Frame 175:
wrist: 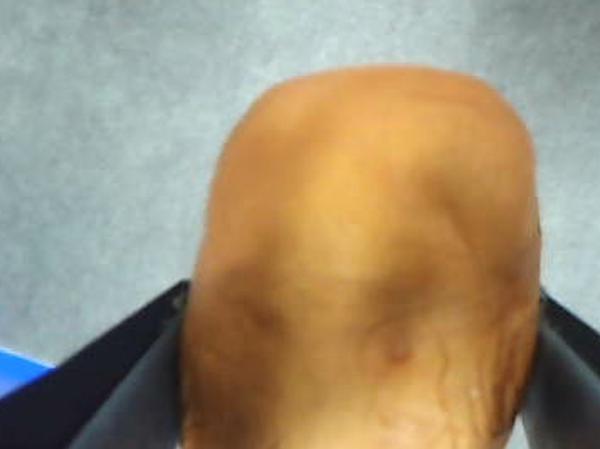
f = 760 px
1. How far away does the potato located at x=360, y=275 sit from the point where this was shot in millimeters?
It's 93 millimetres away.
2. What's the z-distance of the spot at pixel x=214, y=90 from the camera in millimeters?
It's 274 millimetres away.
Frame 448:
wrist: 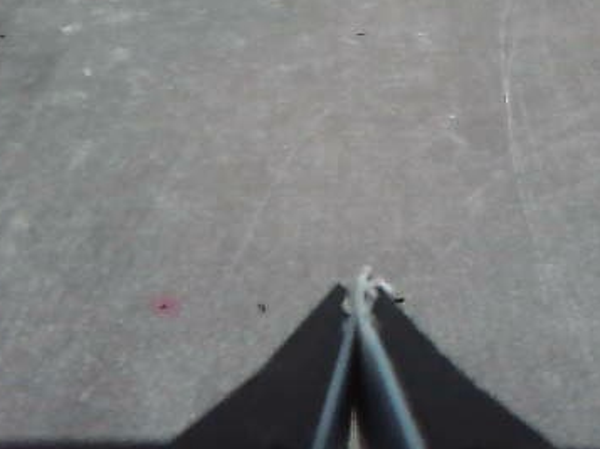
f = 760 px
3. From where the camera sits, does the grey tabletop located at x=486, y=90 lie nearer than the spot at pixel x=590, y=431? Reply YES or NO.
NO
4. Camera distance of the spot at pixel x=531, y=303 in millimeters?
Maybe 295 millimetres.
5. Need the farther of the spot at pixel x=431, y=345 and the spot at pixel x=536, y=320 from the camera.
The more distant is the spot at pixel x=536, y=320.
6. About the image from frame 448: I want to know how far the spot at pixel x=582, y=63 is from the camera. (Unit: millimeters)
Looks like 453 millimetres.
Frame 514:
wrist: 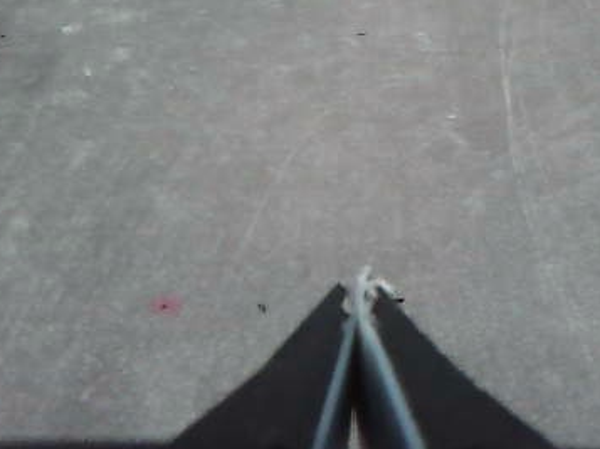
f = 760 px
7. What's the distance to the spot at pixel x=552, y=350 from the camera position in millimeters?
It's 276 millimetres away.
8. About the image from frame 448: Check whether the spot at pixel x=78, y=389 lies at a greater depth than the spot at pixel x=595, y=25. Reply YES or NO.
NO
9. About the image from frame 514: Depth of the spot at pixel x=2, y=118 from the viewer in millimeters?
About 409 millimetres.
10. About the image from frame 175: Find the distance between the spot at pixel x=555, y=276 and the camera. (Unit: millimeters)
Its depth is about 272 millimetres.
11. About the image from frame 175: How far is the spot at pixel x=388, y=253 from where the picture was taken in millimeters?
The spot at pixel x=388, y=253 sits about 93 millimetres away.
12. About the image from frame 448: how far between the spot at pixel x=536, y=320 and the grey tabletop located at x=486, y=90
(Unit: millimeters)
Straight line: 181 millimetres.
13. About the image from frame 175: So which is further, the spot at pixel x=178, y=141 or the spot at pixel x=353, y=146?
The spot at pixel x=178, y=141 is further away.
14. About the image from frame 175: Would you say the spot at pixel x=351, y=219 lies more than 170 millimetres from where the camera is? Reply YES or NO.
NO
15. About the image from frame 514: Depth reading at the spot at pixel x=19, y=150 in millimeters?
It's about 384 millimetres away.
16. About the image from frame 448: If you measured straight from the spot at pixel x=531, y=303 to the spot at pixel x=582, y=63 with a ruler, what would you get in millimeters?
Best guess: 222 millimetres.
